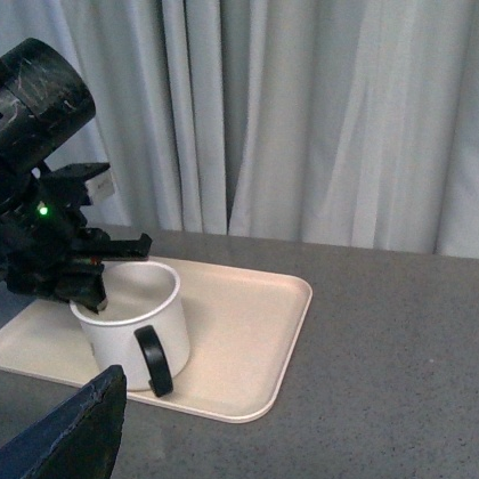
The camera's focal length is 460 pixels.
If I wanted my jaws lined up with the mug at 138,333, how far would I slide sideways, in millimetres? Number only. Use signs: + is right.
-124

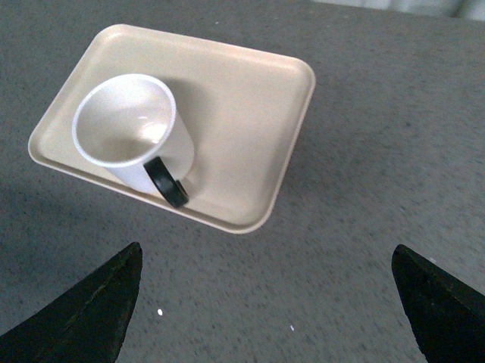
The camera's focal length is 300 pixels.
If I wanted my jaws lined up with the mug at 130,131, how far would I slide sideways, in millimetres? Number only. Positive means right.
-137

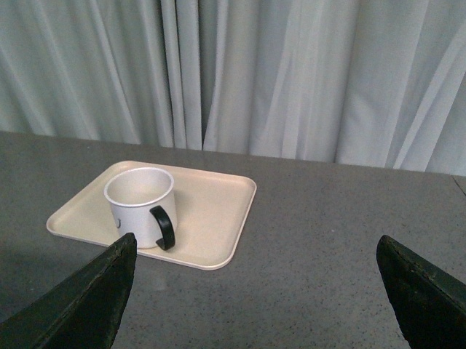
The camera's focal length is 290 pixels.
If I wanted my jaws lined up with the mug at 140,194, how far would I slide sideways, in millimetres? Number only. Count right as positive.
-157

